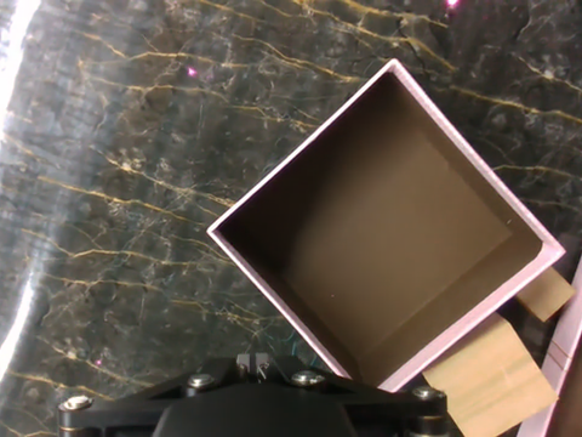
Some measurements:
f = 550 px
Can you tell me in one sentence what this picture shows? An open, empty square box with pale pink edges sits on a dark, veined, shiny surface beside some light wooden pieces, with part of a black gripper at the bottom.
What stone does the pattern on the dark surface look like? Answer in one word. Marble
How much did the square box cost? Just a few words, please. Can't tell from the photo.
From the camera, how far is the surface at (298, 285)? Report lengths in meters. 0.391 meters.
